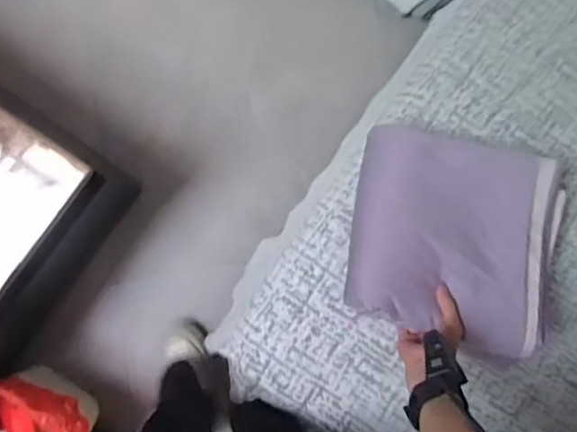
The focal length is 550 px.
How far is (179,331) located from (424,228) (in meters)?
0.681

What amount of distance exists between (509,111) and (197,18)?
77.0cm

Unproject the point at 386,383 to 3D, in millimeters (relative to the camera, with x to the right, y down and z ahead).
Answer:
(149, 248, 858)

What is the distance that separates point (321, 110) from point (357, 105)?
0.088 m

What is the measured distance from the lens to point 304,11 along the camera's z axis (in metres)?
1.293

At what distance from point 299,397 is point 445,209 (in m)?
0.365

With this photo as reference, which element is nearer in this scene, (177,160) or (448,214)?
(448,214)

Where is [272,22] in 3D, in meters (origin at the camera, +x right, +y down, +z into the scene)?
(-0.039, -0.471, 1.281)

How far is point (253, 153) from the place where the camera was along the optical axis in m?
1.262

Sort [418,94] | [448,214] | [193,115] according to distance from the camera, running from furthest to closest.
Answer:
[193,115] → [418,94] → [448,214]

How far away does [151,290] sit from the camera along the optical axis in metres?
1.296

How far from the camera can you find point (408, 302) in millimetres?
700

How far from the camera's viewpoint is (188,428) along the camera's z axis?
86.1 cm

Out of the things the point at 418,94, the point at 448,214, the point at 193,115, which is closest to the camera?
the point at 448,214

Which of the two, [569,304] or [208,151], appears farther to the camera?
[208,151]

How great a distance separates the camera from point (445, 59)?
89.5 centimetres

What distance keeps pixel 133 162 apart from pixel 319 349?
2.098 ft

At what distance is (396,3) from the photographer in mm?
1214

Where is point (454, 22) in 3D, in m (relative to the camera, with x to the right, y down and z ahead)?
(0.301, -0.350, 0.937)

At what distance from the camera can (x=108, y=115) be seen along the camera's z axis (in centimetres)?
124.3

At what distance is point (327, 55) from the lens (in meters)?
1.298

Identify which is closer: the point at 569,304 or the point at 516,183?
the point at 516,183

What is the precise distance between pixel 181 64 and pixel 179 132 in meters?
0.168
